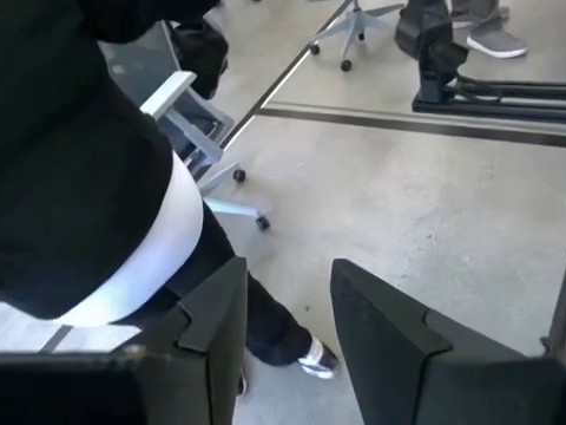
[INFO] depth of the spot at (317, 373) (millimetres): 1268
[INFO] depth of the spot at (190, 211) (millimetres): 649
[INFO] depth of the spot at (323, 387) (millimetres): 1250
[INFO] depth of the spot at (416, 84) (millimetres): 2124
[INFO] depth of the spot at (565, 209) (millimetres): 1422
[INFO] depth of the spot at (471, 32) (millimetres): 2232
